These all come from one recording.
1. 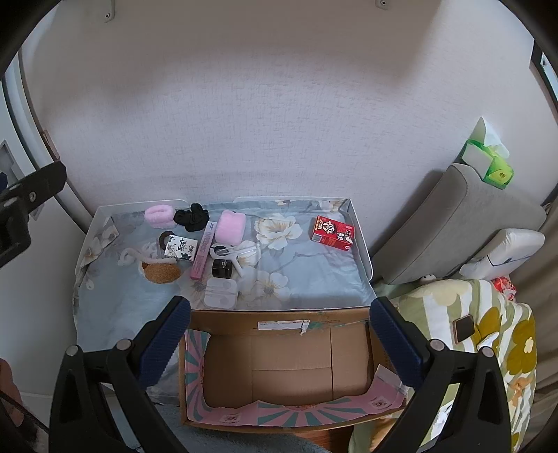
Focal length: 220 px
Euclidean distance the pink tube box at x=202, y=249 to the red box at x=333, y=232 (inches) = 10.4
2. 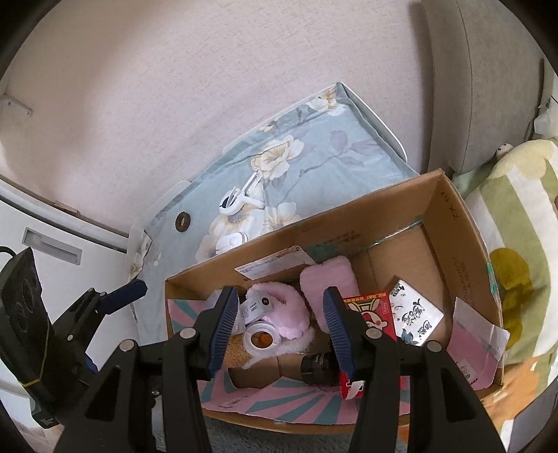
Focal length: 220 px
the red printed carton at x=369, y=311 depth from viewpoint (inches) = 6.7
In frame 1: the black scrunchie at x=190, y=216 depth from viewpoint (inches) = 17.0
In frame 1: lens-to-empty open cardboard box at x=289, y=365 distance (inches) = 12.0
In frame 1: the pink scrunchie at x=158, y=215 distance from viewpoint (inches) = 16.2
